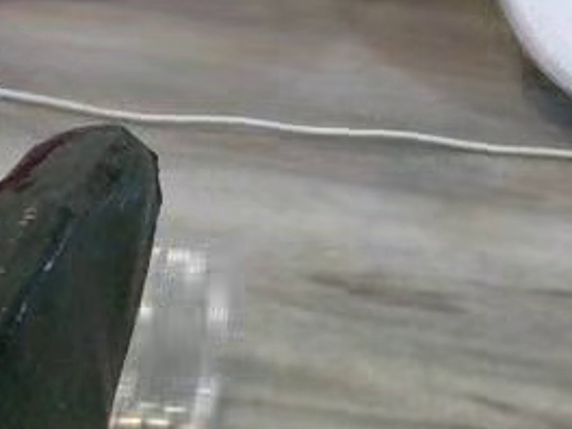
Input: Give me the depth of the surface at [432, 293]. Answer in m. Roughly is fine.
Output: 0.27 m
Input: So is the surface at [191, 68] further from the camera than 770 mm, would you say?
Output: no
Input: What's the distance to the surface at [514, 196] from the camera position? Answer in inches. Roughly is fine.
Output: 13 in
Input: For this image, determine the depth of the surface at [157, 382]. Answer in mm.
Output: 221 mm
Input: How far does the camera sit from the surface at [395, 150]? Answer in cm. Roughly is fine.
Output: 34 cm
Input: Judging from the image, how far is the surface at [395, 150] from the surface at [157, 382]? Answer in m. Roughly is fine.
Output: 0.16 m
